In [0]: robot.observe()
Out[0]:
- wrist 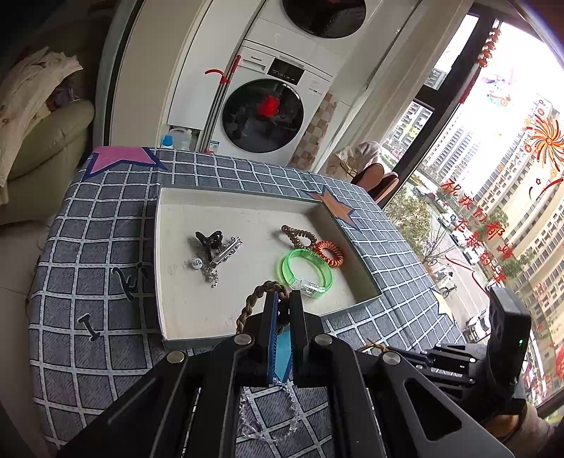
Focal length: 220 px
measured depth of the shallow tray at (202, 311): 209 mm
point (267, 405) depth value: 168 mm
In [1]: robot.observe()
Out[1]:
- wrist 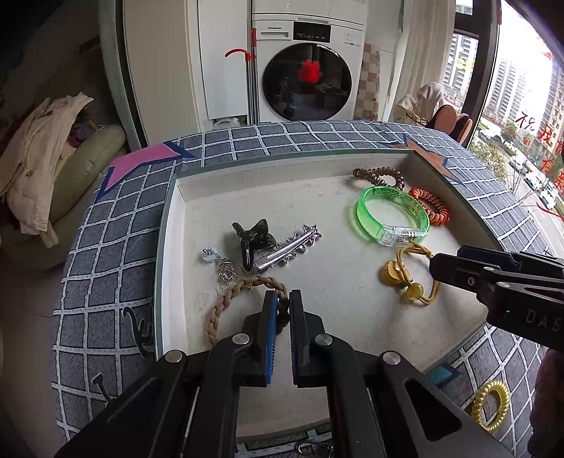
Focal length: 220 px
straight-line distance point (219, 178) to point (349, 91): 1229 mm
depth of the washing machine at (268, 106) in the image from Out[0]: 1112 mm
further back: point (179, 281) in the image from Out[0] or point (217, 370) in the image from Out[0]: point (179, 281) in the image from Out[0]
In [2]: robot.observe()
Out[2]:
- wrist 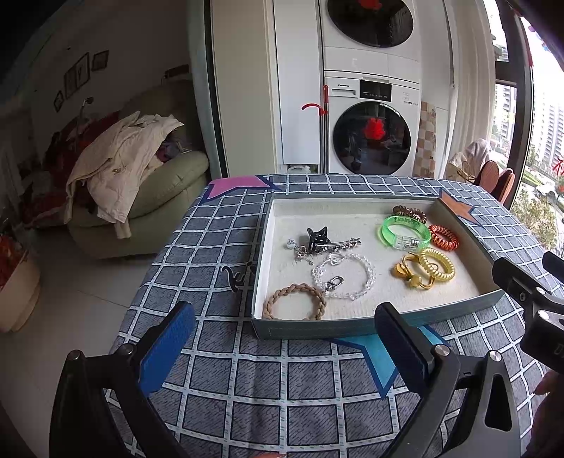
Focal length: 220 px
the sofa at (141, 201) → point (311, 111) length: 1044 mm
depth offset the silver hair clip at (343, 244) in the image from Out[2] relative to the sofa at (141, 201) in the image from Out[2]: -526 mm
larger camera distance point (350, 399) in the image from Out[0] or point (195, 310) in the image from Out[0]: point (195, 310) in the image from Out[0]
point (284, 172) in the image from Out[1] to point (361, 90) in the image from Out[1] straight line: 1296 mm
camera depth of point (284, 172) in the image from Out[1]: 220 mm
